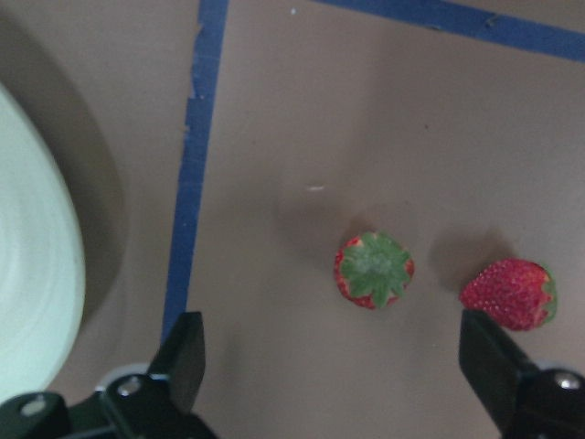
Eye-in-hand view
how much further back is the spot at pixel (388, 342) compared to the spot at pixel (235, 105)
A. 139 millimetres B. 85 millimetres C. 51 millimetres D. 31 millimetres
C
Check which of the spot at pixel (232, 186) and the spot at pixel (492, 365) is farther from the camera.
A. the spot at pixel (232, 186) B. the spot at pixel (492, 365)
A
How much distance lies between the spot at pixel (492, 365) and the spot at pixel (235, 105), point to point?
A. 58 millimetres B. 122 millimetres
B
For this image, determine the depth of the spot at pixel (485, 349).
A. 123 millimetres B. 63 millimetres
A
Is the separation between the spot at pixel (339, 24) and the camera under 100 millimetres?
A. No B. Yes
A
Depth reading at the spot at pixel (45, 175)?
A. 146 millimetres B. 210 millimetres
A
Kindly provide the distance between the spot at pixel (485, 349) and the spot at pixel (388, 342).
A. 48 millimetres B. 183 millimetres C. 94 millimetres
C
Find the distance between the spot at pixel (232, 186) and the spot at pixel (339, 24).
A. 46 millimetres B. 73 millimetres
B
